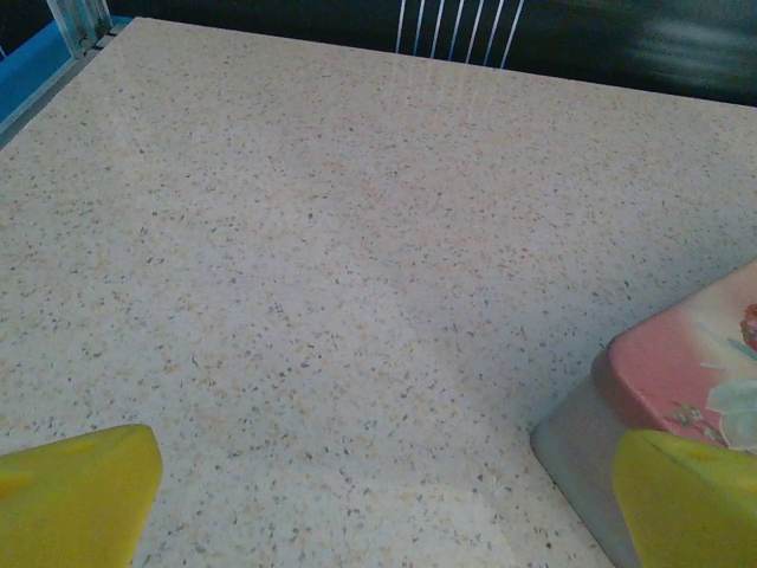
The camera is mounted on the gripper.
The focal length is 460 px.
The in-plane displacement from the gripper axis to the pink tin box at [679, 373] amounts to 102 mm right and 26 mm down.
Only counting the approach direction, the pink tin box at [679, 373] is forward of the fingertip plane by 61 mm.
